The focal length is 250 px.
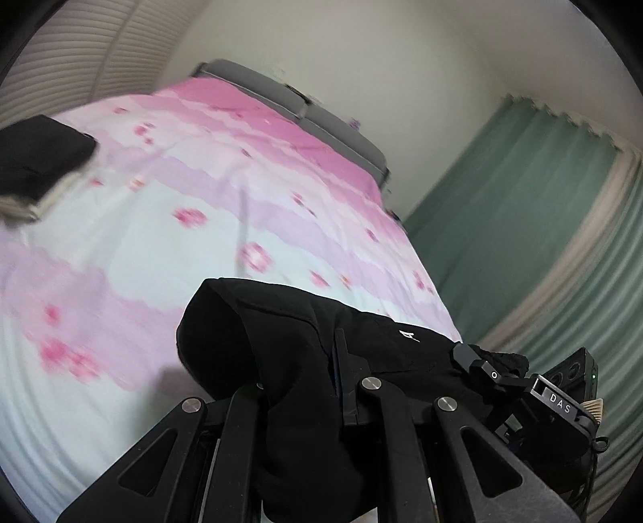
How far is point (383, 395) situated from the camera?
7.2cm

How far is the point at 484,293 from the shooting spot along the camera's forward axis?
1556mm

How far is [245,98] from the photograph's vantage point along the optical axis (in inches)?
48.46

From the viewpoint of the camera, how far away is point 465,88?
168.2cm

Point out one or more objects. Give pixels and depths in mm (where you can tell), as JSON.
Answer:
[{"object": "black pants", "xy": [289, 342]}, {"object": "bed", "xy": [168, 225], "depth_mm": 382}, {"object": "grey headboard", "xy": [322, 117], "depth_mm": 1768}]

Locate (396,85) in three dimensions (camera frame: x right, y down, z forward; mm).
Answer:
(738, -1773, 1752)

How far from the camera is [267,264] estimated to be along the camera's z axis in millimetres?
491

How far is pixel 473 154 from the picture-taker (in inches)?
77.06

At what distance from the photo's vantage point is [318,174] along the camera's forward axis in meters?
1.16

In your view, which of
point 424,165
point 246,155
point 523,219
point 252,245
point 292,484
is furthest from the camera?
point 424,165

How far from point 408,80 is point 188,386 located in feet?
8.72

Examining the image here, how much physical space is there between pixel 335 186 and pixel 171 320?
107.8cm

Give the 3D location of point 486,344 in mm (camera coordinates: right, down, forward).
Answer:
(1157, 489, 1358)

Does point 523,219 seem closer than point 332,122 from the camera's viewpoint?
Yes

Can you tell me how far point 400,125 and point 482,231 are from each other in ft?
4.16

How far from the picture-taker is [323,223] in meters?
0.75

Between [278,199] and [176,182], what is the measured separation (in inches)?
11.48

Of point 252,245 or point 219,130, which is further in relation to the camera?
point 219,130
